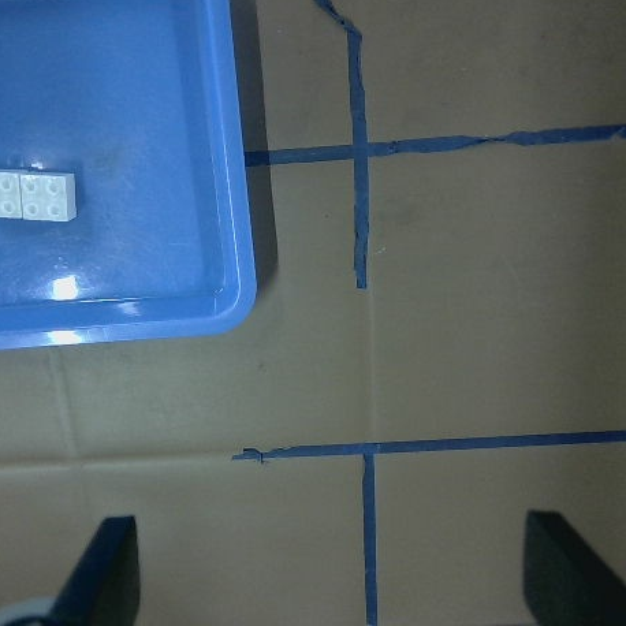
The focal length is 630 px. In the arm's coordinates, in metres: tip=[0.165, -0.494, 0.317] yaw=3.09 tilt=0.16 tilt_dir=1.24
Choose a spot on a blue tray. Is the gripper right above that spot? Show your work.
Blue tray: pixel (93, 75)
Going straight down, the gripper lands at: (316, 267)
Gap right in the picture ≈ -0.154 m
Gap up in the picture ≈ 0.139 m
Picture right, in the arm's axes = (cos(yaw), sin(yaw)) = (cos(3.09), sin(3.09)) = (-0.999, 0.052)
Picture up, in the arm's axes = (-sin(yaw), cos(yaw)) = (-0.052, -0.999)
Move = gap right * picture right + gap up * picture up = -0.154 * (-0.999, 0.052) + 0.139 * (-0.052, -0.999) = (0.147, -0.147) m
Goal = tip + move = (0.165, -0.494) + (0.147, -0.147) = (0.312, -0.641) m
Length of the move = sqrt(0.147^2 + (-0.147)^2) = 0.208 m
Lined up (within 0.02 m)? 0.208 >= 0.02, so no
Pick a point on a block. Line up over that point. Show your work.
Block: pixel (48, 192)
Going straight down, the gripper lands at: (316, 267)
Gap right in the picture ≈ -0.188 m
Gap up in the picture ≈ 0.060 m
Picture right, in the arm's axes = (cos(yaw), sin(yaw)) = (cos(3.09), sin(3.09)) = (-0.999, 0.052)
Picture up, in the arm's axes = (-sin(yaw), cos(yaw)) = (-0.052, -0.999)
Move = gap right * picture right + gap up * picture up = -0.188 * (-0.999, 0.052) + 0.060 * (-0.052, -0.999) = (0.185, -0.070) m
Goal = tip + move = (0.165, -0.494) + (0.185, -0.070) = (0.350, -0.564) m
Length of the move = sqrt(0.185^2 + (-0.070)^2) = 0.198 m
Already lined up (within 0.02 m)? 0.198 >= 0.02, so no
